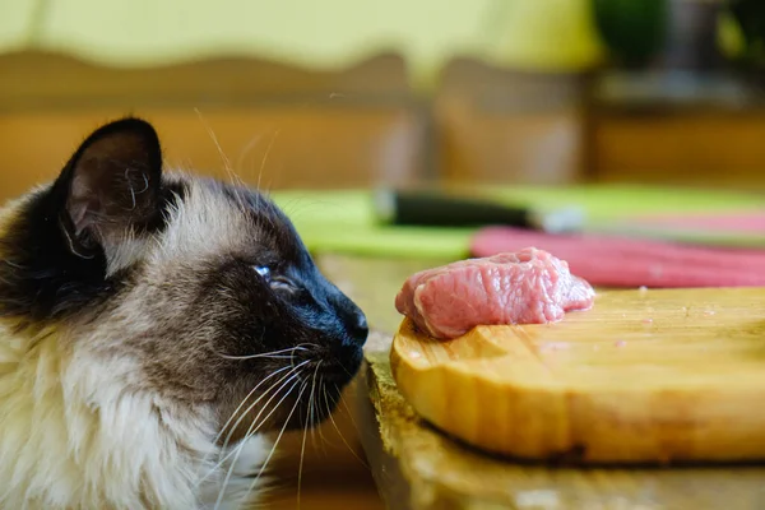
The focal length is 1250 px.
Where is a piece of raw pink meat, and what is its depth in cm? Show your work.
Location: (492, 293)
Edges: (395, 304), (587, 283)
Apparent size = sqrt((587 - 395)^2 + (304 - 283)^2) = 193 px
Real size ≈ 7.4 cm
Depth = focal length * real size / apparent size = 1250 * 7.4 / 193 = 47.9 cm
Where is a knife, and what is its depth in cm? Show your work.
Location: (468, 212)
Edges: (374, 204), (583, 222)
Apparent size = sqrt((583 - 374)^2 + (222 - 204)^2) = 210 px
Real size ≈ 14.4 cm
Depth = focal length * real size / apparent size = 1250 * 14.4 / 210 = 85.7 cm
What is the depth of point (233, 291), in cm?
50.3
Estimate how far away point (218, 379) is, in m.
0.489
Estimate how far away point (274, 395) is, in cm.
49.3
